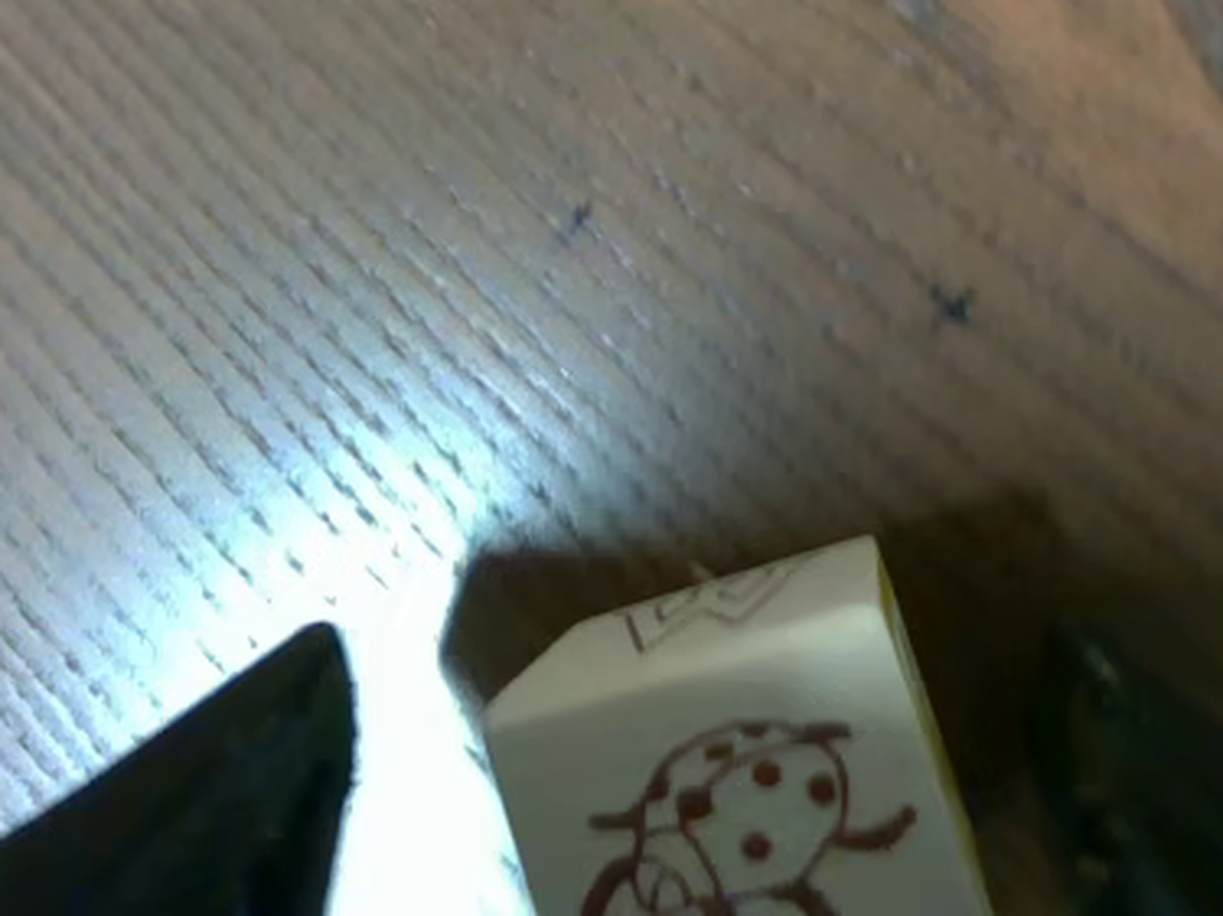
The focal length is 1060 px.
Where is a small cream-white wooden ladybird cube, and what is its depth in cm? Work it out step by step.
Pixel: (725, 780)
Edge pixels: (518, 840), (932, 722)
Span in pixels = sqrt((932 - 518)^2 + (840 - 722)^2) = 430 px
Physical span: about 3.1 cm
Distance = focal length * physical span / span in pixels = 1060 * 3.1 / 430 = 7.6 cm
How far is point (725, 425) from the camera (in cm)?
10.5
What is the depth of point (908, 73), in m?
0.10
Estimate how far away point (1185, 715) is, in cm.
7.3
